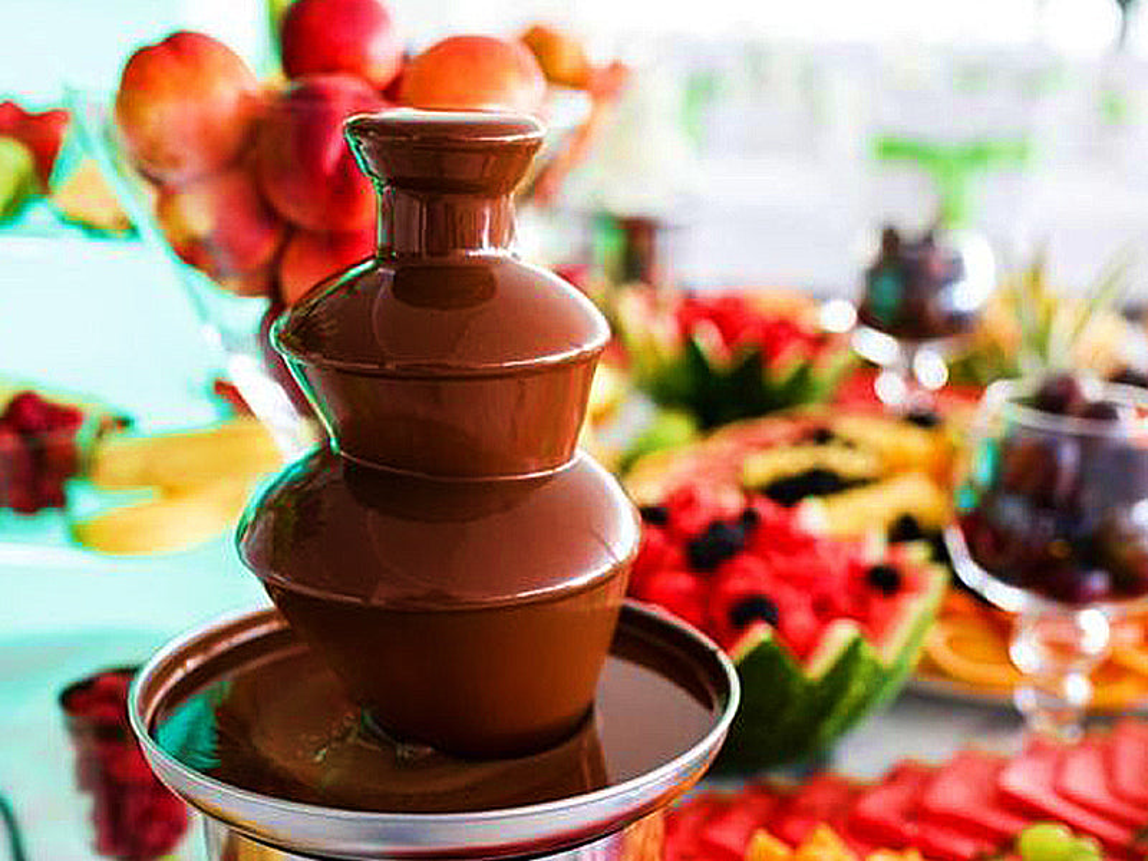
<question>how long the peach seen at 316,154 in real life
(in millimetres) Format: JSON</question>
<answer>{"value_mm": 70}</answer>
<question>Given the stemmed glass seen at 920,310 and the whole fruit arrangement seen at 292,142, return the one closer to the camera. Format: JSON</question>
<answer>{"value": "whole fruit arrangement"}</answer>
<question>Distance of the peach seen at 316,154 from the lens? (in millimetres) Format: JSON</question>
<answer>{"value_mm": 1029}</answer>
<question>Can you measure the whole fruit arrangement seen at 292,142 to the peach seen at 316,154? (in millimetres) Format: JSON</question>
<answer>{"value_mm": 13}</answer>
<question>Can you estimate how wide the stemmed glass seen at 920,310 actually is? (in millimetres) Format: JSON</question>
<answer>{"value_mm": 91}</answer>
